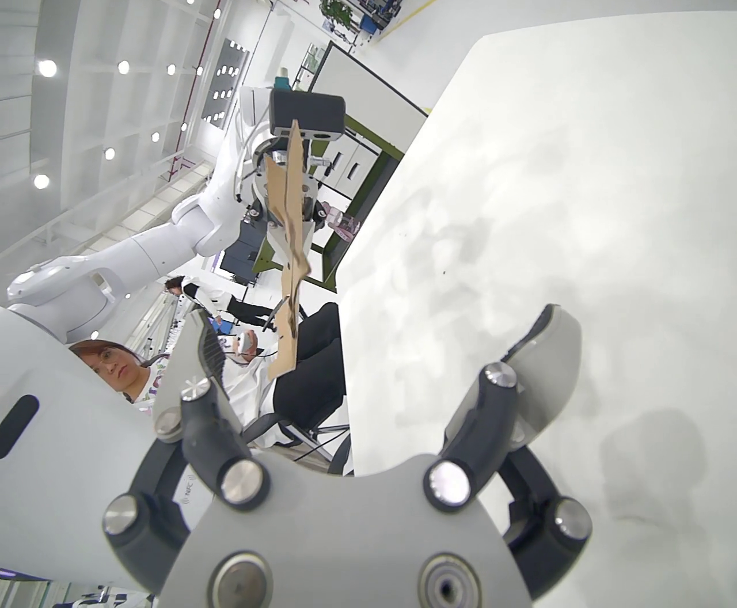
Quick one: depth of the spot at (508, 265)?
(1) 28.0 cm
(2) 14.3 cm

1

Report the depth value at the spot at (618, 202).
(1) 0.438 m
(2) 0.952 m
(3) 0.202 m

3

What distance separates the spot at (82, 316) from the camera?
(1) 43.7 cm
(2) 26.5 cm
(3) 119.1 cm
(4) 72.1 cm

1

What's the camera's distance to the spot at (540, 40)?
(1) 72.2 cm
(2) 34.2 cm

2

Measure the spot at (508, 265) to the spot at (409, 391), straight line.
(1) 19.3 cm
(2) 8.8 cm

1

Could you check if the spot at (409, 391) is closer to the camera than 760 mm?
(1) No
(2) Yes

2

